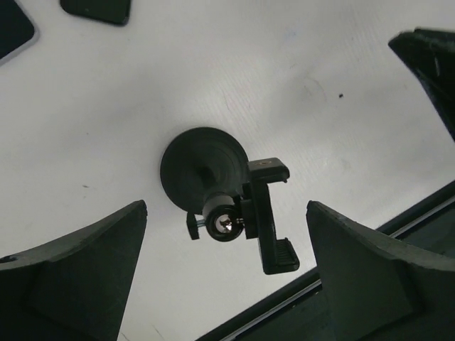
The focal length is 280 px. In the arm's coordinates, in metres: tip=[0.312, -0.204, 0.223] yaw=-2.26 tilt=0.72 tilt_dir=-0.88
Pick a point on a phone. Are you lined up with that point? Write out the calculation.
Phone: pixel (108, 11)
Spot straight below the gripper: (201, 160)
Gap right in the image: about -0.098 m
Gap up in the image: about 0.165 m
Image right, in the arm's axes = (cos(yaw), sin(yaw)) = (cos(-2.26), sin(-2.26)) = (-0.636, -0.772)
Image up, in the arm's axes = (-sin(yaw), cos(yaw)) = (0.772, -0.636)
Move = gap right * image right + gap up * image up = -0.098 * (-0.636, -0.772) + 0.165 * (0.772, -0.636) = (0.190, -0.029) m
New position = tip + move = (0.312, -0.204) + (0.190, -0.029) = (0.502, -0.233) m
Distance to move = sqrt(0.190^2 + (-0.029)^2) = 0.192 m
Lined up (within 0.02 m)? 0.192 >= 0.02, so no
